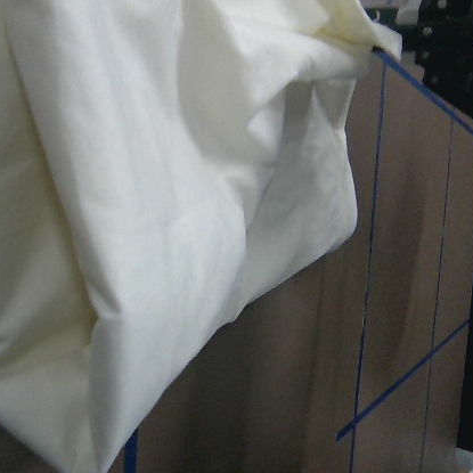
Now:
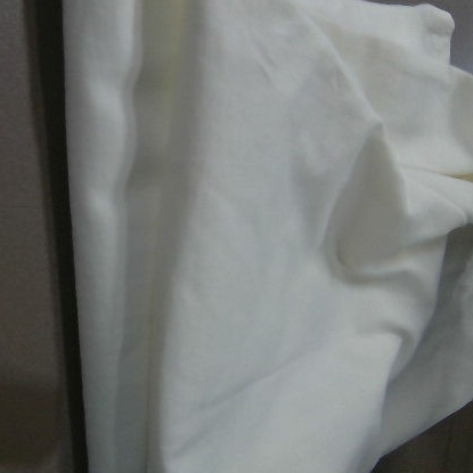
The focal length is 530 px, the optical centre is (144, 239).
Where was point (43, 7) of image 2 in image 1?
out of view
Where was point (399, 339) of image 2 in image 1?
[252, 169]
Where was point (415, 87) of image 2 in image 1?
out of view
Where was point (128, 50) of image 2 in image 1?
out of view
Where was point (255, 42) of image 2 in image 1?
out of view
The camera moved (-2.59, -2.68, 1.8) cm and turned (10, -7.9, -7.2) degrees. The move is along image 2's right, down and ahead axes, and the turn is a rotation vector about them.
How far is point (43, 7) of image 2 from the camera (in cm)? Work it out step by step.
Match in image 1: out of view, so can't triangulate
Estimated depth ≈ 15.3 cm
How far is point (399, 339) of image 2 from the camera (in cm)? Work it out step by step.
Match in image 1: (252, 169)
Lens distortion: small
With the camera's turn undone = (252, 169) rotated by (-10, 7.9, 7.2) degrees = (332, 280)
Parallax in x = 332 − 399 = -67 px
Pixels from centre = 332 − 144 = 188 px
Depth = (focal length × move right − pixels from centre × move ahead) / parallax = (530 × (-2.59) − 188 × 1.8) / (-67) = (-1372.7 − 338.4) / (-67) = -1711.1 / (-67) = 25.5 cm
